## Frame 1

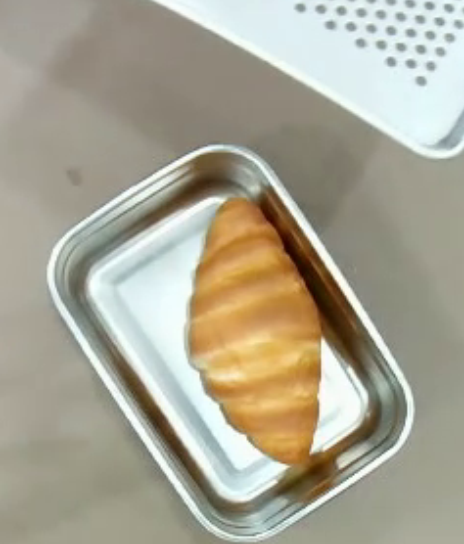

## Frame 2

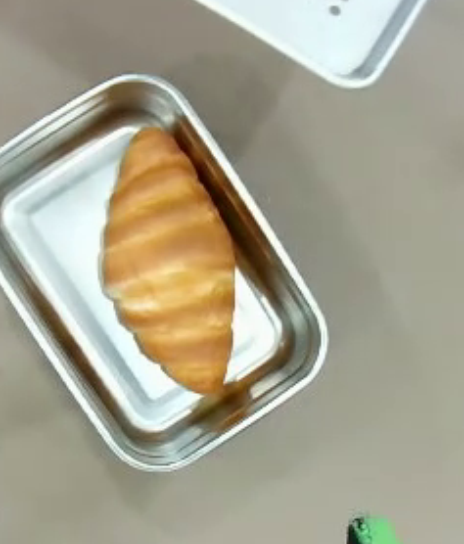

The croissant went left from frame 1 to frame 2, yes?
Yes

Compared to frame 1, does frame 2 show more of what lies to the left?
No

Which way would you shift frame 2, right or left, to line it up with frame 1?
Right

